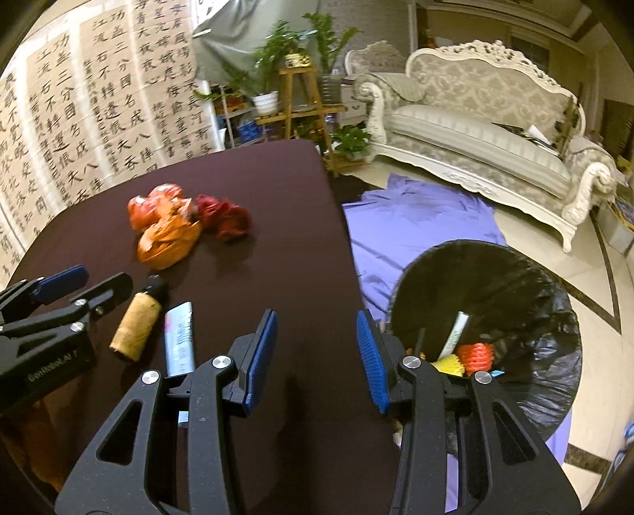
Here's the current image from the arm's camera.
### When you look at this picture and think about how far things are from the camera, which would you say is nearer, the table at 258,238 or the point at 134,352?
point at 134,352

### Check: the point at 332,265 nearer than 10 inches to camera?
Yes

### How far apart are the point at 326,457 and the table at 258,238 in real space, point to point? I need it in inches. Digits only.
6.9

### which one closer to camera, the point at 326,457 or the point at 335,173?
point at 326,457

